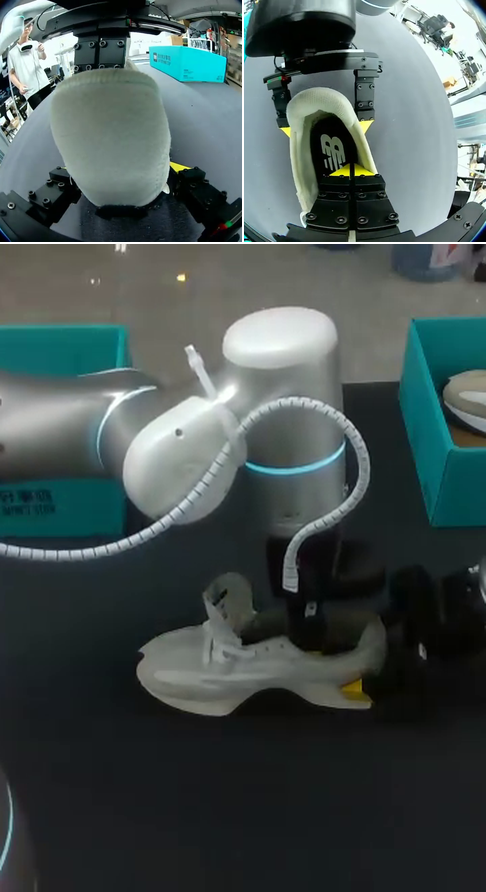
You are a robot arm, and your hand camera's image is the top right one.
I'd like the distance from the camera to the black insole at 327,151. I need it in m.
0.120 m
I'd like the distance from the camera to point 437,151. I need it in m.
0.237 m
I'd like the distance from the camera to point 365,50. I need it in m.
0.223 m
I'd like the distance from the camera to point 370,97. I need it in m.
0.118 m
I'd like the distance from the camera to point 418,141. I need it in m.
0.217 m
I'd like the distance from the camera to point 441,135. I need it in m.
0.251 m
